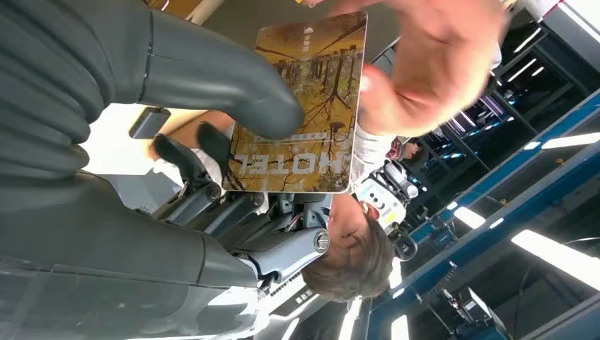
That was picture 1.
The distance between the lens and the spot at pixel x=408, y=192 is 7.6 feet.
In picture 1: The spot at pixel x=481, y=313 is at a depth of 6.6 feet.
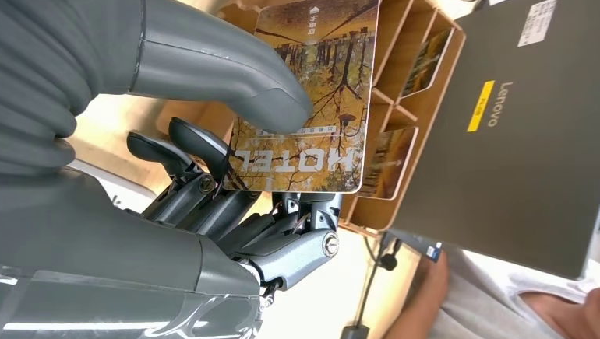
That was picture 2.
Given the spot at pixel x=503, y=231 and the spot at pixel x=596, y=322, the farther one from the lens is the spot at pixel x=596, y=322.
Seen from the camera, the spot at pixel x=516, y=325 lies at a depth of 1.7 feet.
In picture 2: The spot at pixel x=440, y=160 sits 1.3 feet from the camera.
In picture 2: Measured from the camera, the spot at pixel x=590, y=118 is 1.0 feet away.
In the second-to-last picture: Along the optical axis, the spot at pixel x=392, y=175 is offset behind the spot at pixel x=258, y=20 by 6.3 feet.
